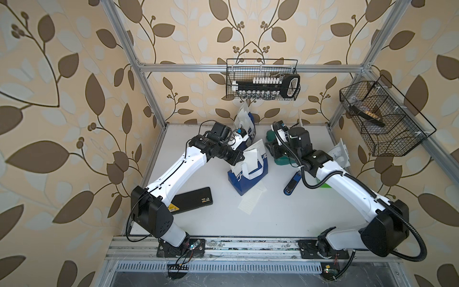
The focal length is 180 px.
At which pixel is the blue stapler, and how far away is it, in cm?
(294, 180), 92.2 cm
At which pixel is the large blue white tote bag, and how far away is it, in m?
(244, 118), 1.008 m
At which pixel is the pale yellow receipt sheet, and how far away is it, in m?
(248, 200), 0.896 m
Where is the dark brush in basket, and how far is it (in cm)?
(368, 115), 75.9 cm
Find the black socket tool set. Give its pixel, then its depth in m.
(285, 85), 0.853 m
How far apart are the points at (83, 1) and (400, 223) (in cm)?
120.1
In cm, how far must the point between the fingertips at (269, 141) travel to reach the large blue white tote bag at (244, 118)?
26.6
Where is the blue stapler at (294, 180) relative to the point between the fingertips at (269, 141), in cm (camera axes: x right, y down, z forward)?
15.5, 20.3, 11.7
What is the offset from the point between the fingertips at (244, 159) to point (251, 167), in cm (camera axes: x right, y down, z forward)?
3.3, 3.6, 0.8
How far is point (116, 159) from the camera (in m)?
0.795
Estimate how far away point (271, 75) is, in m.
0.958
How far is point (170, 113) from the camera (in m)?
1.206
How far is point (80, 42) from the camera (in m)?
0.621
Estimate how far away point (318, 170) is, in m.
0.544
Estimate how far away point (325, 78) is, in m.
0.989
